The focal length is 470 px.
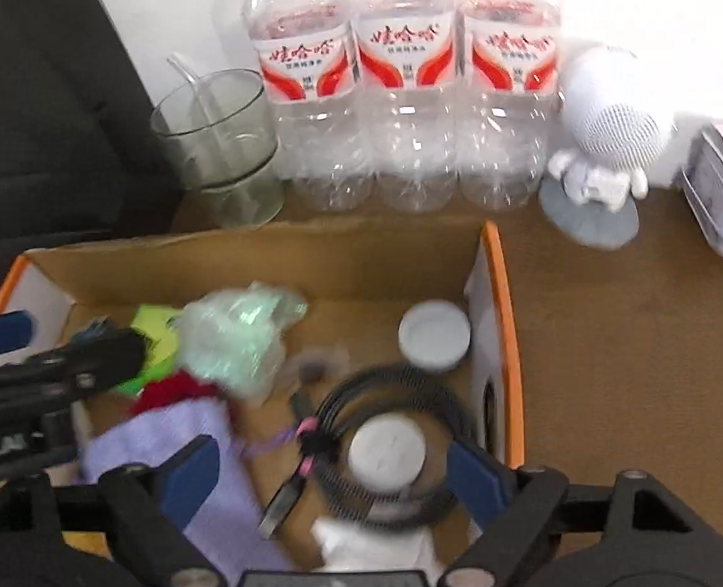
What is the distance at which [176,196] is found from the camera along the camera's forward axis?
0.39 m

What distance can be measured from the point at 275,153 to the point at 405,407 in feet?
0.65

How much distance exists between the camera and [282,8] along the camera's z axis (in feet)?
0.78

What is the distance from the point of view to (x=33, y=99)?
0.21 metres

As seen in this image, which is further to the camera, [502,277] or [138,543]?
[502,277]

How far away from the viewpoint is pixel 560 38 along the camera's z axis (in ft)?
0.75

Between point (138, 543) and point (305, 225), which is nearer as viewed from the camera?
point (138, 543)

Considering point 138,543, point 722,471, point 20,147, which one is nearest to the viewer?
point 138,543

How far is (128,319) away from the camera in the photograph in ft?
1.03

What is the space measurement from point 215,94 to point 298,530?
0.30 m

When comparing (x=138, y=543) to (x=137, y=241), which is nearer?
(x=138, y=543)

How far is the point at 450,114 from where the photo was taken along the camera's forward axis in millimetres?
276

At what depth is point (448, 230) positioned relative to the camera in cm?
24.9

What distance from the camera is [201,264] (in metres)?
0.28

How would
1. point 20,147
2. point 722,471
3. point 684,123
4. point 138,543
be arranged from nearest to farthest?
point 138,543, point 722,471, point 20,147, point 684,123

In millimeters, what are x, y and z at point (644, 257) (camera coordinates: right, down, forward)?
(211, -30, 304)

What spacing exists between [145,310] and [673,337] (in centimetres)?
36.1

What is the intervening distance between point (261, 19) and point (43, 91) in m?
0.14

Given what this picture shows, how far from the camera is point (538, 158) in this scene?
305 millimetres

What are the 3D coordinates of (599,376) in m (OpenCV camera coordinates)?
(0.146, 0.048, 0.257)

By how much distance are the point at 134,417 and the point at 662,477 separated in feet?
0.98

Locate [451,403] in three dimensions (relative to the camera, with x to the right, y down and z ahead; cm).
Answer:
(4.9, 5.9, 24.5)

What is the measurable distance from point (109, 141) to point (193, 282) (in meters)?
0.12
